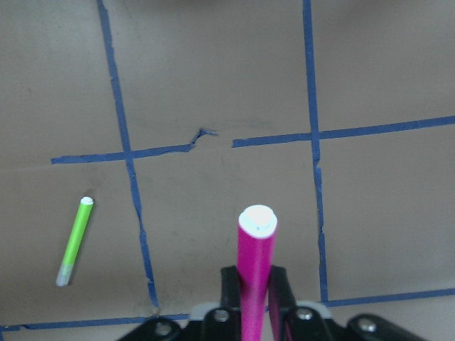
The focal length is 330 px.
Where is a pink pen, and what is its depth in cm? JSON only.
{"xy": [258, 220], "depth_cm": 13.0}
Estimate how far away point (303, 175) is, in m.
0.425
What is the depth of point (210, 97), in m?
0.408
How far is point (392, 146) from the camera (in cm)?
41.5
